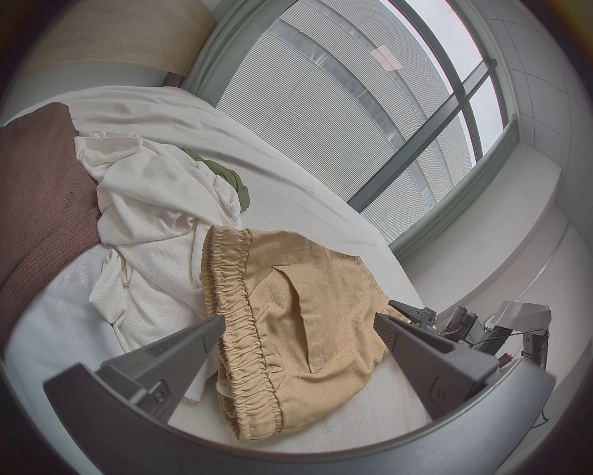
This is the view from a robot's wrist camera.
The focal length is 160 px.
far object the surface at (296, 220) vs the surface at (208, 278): The surface at (296, 220)
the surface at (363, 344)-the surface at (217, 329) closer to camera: The surface at (217, 329)
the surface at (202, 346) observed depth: 64 mm
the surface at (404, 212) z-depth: 1434 mm
